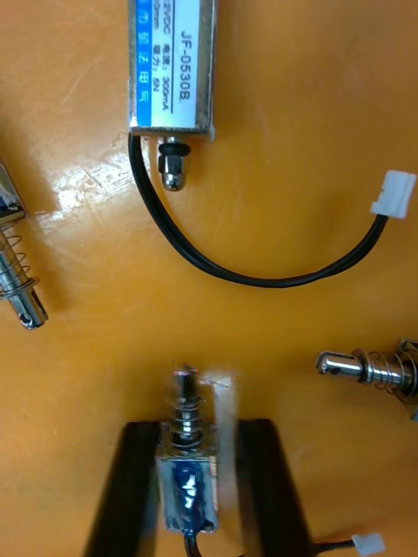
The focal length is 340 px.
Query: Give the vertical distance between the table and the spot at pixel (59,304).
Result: Its height is 0.0 cm.
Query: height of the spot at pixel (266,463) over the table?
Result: Its height is 1.6 cm.
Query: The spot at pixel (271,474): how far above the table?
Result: It's 2.0 cm up.
